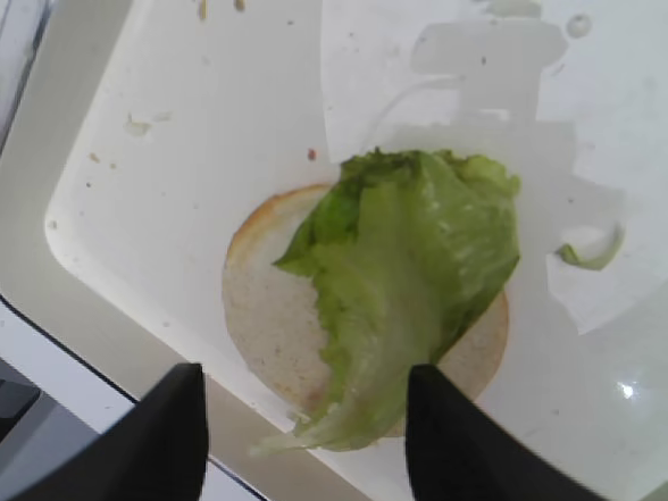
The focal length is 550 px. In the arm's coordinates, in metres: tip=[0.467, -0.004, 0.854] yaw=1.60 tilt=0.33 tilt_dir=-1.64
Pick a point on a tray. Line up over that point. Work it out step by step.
Tray: at (66, 245)
Spot straight below the gripper: (360, 311)
Gap right in the image ≈ -0.125 m
Gap up in the image ≈ -0.001 m
Image right, in the arm's axes = (cos(yaw), sin(yaw)) = (cos(1.60), sin(1.60)) = (-0.029, 1.000)
Image up, in the arm's axes = (-sin(yaw), cos(yaw)) = (-1.000, -0.029)
Move = gap right * image right + gap up * image up = -0.125 * (-0.029, 1.000) + (-0.001) * (-1.000, -0.029) = (0.005, -0.125) m
Target = tip + move = (0.467, -0.004) + (0.005, -0.125) = (0.472, -0.129) m
Length of the move = sqrt(0.005^2 + (-0.125)^2) = 0.125 m
Lined up before moving (within 0.02 m)? 0.125 >= 0.02, so no
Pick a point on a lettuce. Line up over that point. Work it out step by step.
Lettuce: at (411, 273)
Spot straight below the gripper: (360, 311)
Gap right in the image ≈ 0.015 m
Gap up in the image ≈ 0.017 m
Image right, in the arm's axes = (cos(yaw), sin(yaw)) = (cos(1.60), sin(1.60)) = (-0.029, 1.000)
Image up, in the arm's axes = (-sin(yaw), cos(yaw)) = (-1.000, -0.029)
Move = gap right * image right + gap up * image up = 0.015 * (-0.029, 1.000) + 0.017 * (-1.000, -0.029) = (-0.017, 0.015) m
Target = tip + move = (0.467, -0.004) + (-0.017, 0.015) = (0.450, 0.011) m
Length of the move = sqrt((-0.017)^2 + 0.015^2) = 0.023 m
Lined up before moving (within 0.02 m)? 0.023 >= 0.02, so no
